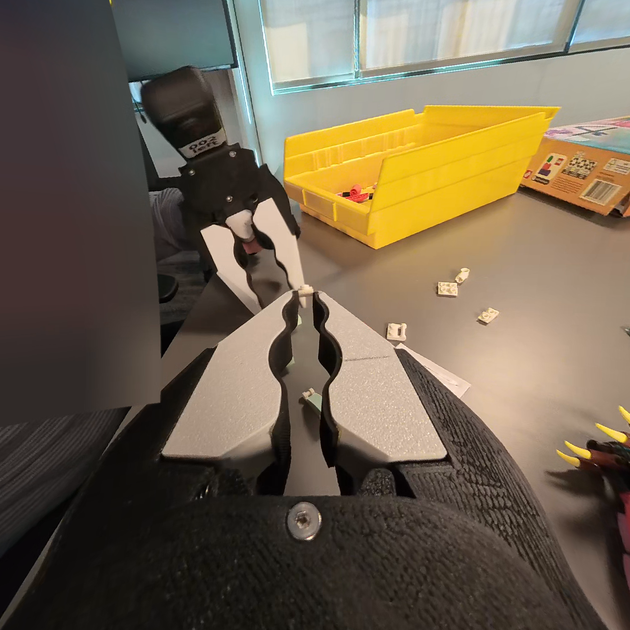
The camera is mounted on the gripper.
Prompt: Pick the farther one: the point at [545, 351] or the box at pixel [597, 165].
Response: the box at pixel [597, 165]

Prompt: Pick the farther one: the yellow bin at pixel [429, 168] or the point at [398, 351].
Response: the yellow bin at pixel [429, 168]

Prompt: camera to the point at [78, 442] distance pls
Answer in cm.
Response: approximately 23.1cm

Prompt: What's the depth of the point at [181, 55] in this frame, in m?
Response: approximately 1.236m

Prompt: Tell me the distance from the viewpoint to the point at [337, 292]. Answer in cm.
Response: approximately 29.2cm

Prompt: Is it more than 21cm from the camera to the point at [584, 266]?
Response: yep

